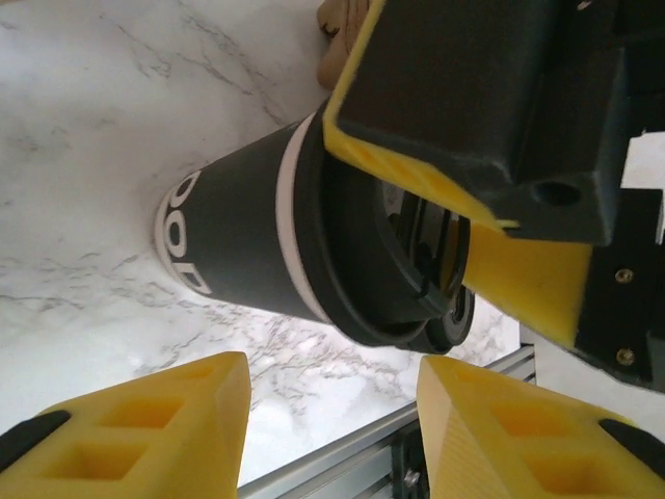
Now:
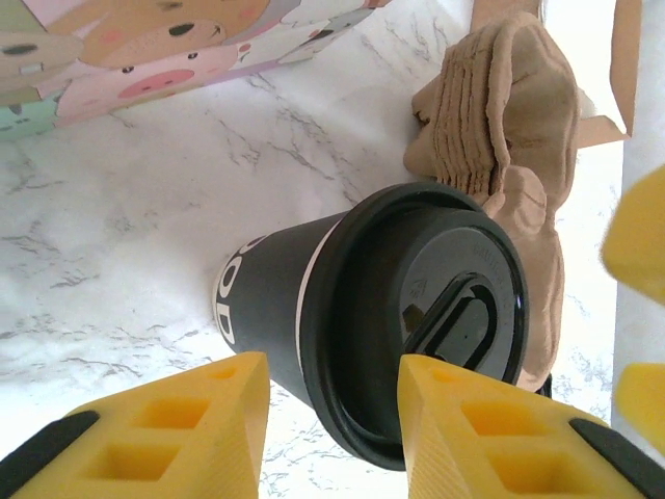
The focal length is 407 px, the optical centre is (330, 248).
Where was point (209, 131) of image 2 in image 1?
[109, 38]
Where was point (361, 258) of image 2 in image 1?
moved
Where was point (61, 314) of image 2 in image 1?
out of view
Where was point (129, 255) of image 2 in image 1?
[42, 178]
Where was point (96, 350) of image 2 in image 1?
[24, 285]
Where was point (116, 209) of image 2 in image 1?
[16, 126]
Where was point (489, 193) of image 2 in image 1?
hidden
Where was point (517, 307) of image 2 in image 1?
moved
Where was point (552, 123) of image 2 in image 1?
hidden
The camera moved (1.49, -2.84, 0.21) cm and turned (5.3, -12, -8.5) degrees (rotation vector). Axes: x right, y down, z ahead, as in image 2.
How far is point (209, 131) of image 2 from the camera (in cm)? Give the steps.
Same point in image 1: (109, 38)
Lens distortion: small
Corrected for the turn = (109, 38) rotated by (-5.3, 12, 8.5) degrees = (242, 77)
Disparity in y = 77 − 131 = -54 px
Pixels from centre = 77 − 248 = -171 px
Depth = (focal length × move down − pixels from centre × move ahead) / disparity = (407 × (-2.84) − (-171) × 0.21) / (-54) = (-1155.88 − (-35.91)) / (-54) = -1119.97 / (-54) = 20.7 cm
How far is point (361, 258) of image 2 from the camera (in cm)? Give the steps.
Same point in image 1: it moved, so can't triangulate
Depth by eye ≈ 11.0 cm
